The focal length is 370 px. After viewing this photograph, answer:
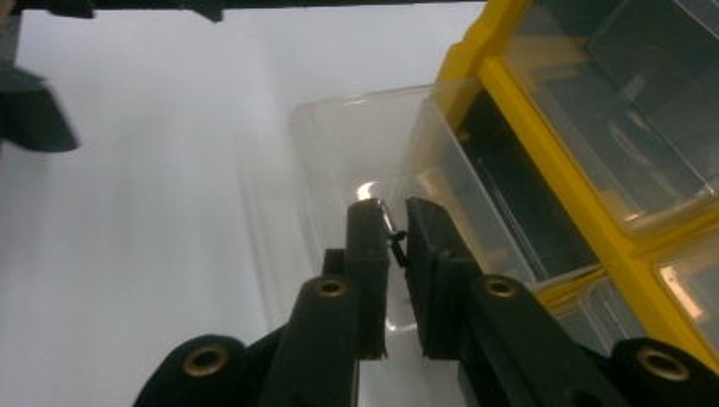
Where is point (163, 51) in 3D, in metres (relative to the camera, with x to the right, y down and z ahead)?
(-0.175, -0.136, 0.329)

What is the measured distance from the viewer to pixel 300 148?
0.18 meters

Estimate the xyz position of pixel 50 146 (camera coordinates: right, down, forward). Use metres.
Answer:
(-0.088, -0.016, 0.104)

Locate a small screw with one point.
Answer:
[392,229]

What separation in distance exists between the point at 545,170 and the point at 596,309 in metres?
0.07

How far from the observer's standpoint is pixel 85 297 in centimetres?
21.8

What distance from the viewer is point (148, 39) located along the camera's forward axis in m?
0.33

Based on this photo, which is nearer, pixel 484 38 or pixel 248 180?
pixel 484 38

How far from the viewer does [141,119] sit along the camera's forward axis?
28.9cm

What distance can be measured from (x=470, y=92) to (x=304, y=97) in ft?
0.53

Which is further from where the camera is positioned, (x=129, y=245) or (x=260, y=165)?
(x=260, y=165)

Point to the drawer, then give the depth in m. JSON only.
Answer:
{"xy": [356, 160], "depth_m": 0.237}

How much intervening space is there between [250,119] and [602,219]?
257mm

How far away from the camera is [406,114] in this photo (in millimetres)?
214

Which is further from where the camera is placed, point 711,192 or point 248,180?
point 248,180

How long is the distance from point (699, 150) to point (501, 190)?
0.14 meters

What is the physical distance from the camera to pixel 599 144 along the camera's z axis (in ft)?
0.52

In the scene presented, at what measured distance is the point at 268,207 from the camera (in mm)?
266

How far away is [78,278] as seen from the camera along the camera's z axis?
0.731ft
